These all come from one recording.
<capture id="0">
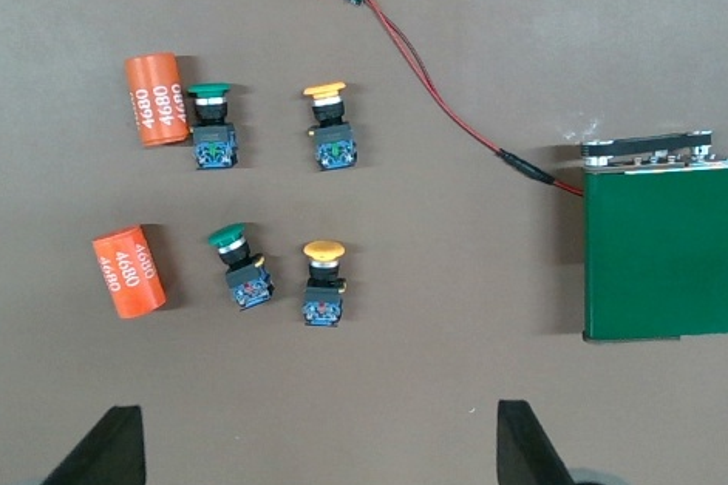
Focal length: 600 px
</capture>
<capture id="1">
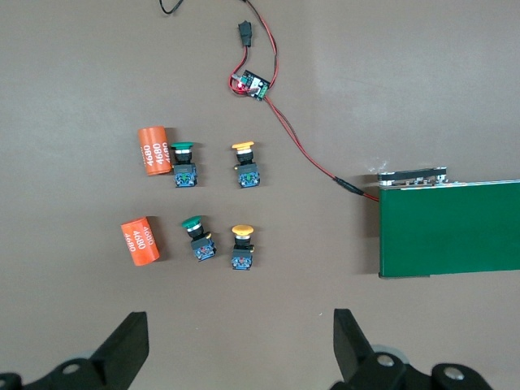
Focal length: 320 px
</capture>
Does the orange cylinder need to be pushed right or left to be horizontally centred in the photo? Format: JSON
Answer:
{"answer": "right"}
